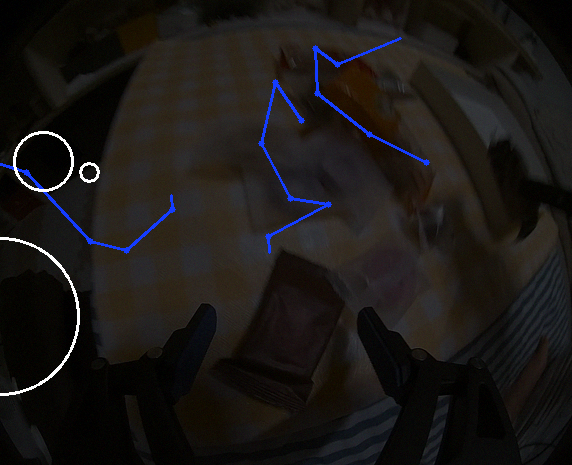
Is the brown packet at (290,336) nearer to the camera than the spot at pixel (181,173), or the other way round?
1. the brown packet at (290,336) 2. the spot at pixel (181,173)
1
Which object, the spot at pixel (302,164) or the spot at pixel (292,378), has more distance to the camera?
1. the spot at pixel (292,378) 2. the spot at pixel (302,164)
2
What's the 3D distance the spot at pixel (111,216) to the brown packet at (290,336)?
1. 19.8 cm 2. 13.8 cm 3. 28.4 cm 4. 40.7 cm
1
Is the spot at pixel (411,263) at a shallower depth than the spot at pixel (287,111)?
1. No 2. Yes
2
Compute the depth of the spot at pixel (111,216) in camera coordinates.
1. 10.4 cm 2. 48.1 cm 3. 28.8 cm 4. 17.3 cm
4
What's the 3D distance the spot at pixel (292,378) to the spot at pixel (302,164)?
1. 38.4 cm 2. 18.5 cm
2
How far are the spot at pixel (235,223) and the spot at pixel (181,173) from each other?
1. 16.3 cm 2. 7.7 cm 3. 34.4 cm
2
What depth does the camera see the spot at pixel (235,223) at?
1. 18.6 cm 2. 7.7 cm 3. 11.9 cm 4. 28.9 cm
1
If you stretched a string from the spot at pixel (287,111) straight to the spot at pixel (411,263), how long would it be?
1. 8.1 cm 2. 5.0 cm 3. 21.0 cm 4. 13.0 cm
3
